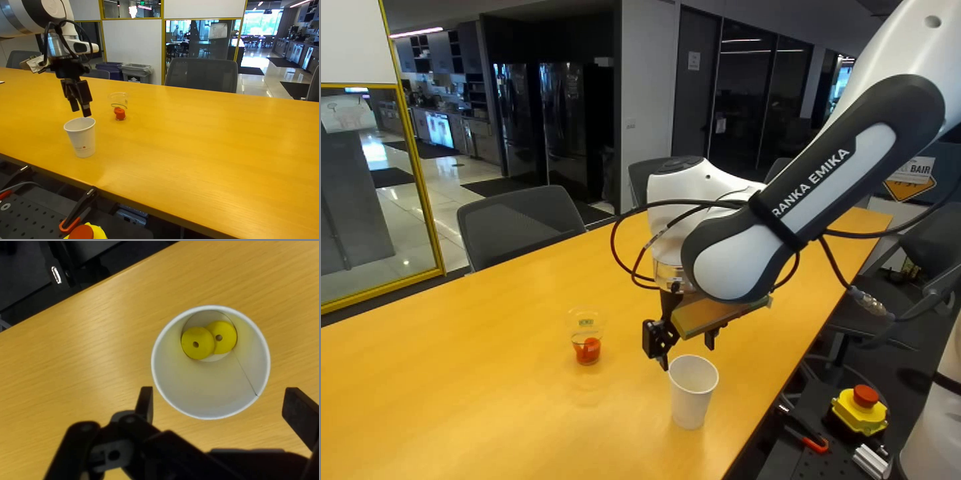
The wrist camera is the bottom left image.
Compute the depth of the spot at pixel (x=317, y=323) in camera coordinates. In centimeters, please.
25.2 cm.
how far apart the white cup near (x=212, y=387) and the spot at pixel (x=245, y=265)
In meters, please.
0.132 m.
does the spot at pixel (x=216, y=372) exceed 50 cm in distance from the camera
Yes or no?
No.
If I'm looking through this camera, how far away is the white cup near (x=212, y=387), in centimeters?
23.4 cm.
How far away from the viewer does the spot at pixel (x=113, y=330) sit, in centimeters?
30.3 cm.
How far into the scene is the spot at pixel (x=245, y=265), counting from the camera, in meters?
0.248 m.
